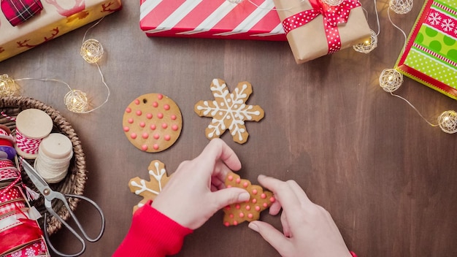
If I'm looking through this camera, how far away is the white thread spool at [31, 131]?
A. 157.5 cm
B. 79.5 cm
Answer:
B. 79.5 cm
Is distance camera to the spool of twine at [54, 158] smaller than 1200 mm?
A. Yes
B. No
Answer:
A. Yes
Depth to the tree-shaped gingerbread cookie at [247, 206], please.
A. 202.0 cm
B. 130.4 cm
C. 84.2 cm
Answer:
C. 84.2 cm
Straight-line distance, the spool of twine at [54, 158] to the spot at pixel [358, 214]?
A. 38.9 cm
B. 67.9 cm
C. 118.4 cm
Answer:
A. 38.9 cm
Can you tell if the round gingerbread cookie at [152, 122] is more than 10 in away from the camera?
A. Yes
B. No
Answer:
A. Yes
